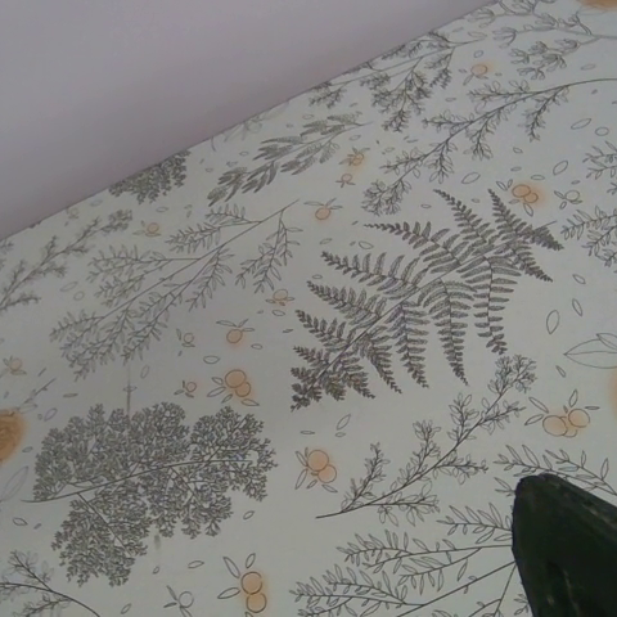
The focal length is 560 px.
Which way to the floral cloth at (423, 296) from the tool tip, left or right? right
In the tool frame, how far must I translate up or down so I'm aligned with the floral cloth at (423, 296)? down 4.3 centimetres
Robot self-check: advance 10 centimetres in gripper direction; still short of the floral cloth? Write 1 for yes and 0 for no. 1
